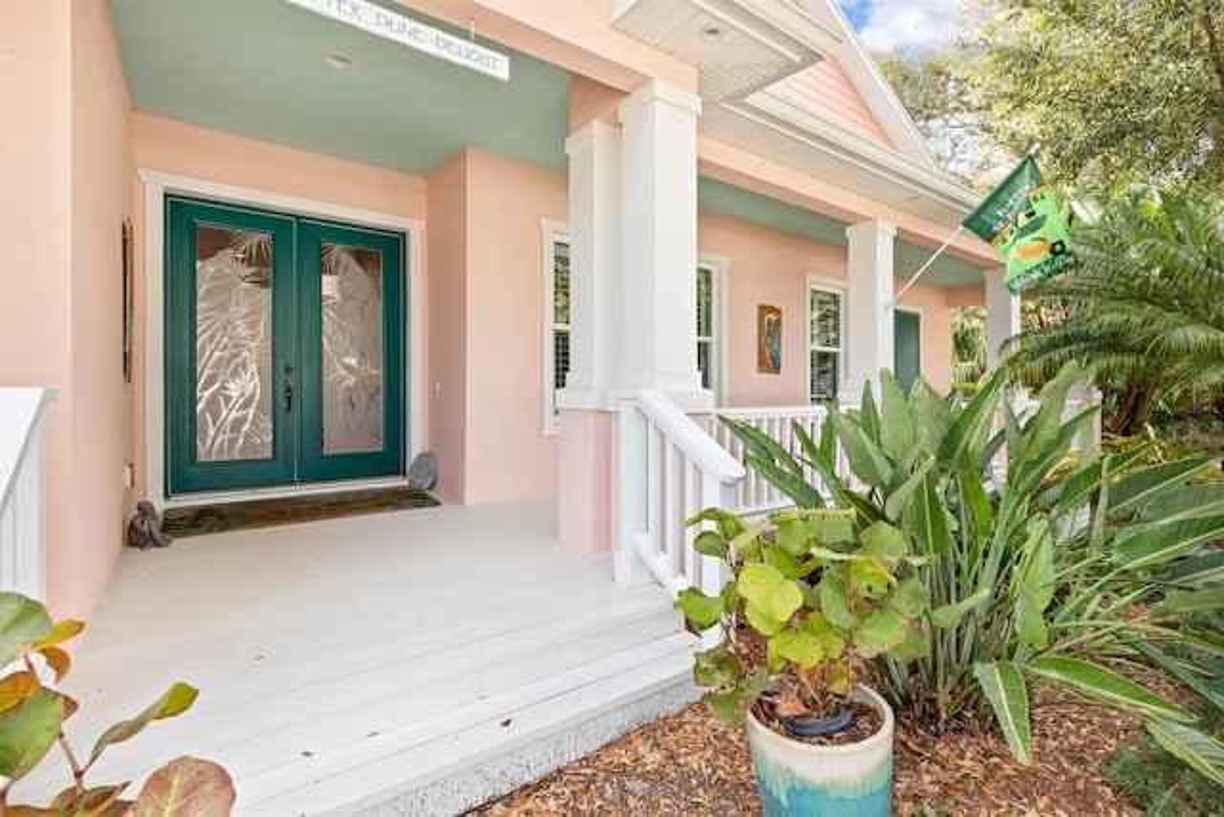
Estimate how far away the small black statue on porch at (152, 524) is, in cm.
341.8
